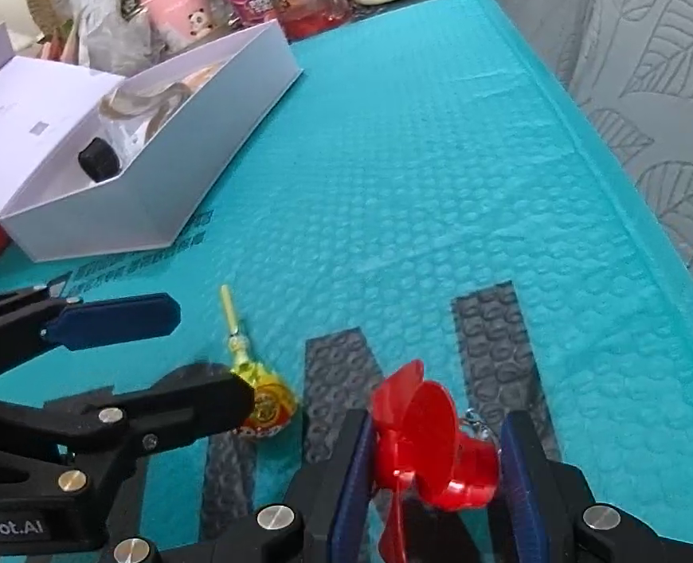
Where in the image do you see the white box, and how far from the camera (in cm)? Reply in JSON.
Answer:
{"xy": [186, 181], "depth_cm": 31.1}

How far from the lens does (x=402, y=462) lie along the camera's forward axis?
0.331ft

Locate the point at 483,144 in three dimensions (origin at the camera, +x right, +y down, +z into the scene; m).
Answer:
(0.067, -0.070, 0.235)

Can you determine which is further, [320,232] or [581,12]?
[581,12]

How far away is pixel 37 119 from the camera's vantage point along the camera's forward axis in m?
0.44

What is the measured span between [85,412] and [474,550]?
0.11 meters

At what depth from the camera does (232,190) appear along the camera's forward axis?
12.33 inches

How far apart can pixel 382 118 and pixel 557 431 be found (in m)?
0.23

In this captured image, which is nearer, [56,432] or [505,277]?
[56,432]

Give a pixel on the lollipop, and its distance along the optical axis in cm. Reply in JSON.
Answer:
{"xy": [262, 397], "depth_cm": 16.3}

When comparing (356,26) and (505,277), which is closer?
(505,277)

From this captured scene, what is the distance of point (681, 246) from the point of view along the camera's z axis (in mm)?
282

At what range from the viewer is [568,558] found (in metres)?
0.06

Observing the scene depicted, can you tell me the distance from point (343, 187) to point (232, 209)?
3.01 inches

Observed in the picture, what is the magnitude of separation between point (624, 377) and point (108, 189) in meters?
0.29

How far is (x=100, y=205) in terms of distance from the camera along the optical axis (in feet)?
0.96

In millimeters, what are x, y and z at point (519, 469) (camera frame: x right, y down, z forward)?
(34, 38, 89)

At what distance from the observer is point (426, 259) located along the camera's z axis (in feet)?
0.66

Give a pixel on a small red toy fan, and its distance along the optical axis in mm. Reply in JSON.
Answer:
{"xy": [429, 447], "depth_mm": 96}

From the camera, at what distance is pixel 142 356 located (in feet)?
0.78
